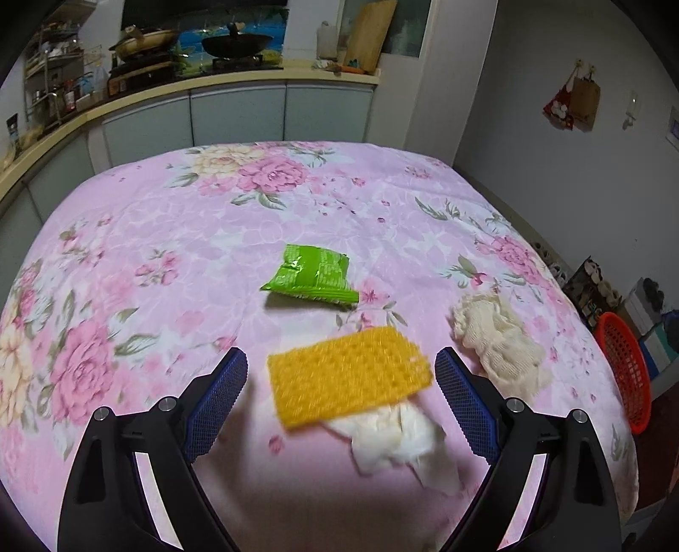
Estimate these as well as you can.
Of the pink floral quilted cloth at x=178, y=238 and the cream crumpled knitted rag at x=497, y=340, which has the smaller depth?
The cream crumpled knitted rag is the nearer one.
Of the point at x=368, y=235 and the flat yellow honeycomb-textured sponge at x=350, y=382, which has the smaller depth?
The flat yellow honeycomb-textured sponge at x=350, y=382 is the nearer one.
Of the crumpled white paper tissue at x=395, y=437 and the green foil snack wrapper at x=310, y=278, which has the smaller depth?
The crumpled white paper tissue is the nearer one.
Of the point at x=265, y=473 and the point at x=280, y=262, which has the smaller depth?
The point at x=265, y=473 is the nearer one.
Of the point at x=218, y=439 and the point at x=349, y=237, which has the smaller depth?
The point at x=218, y=439 is the nearer one.
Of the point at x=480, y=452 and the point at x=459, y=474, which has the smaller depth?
The point at x=480, y=452 is the nearer one.
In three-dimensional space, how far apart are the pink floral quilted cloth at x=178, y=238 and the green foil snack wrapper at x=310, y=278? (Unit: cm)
It comes to 13.1 cm.
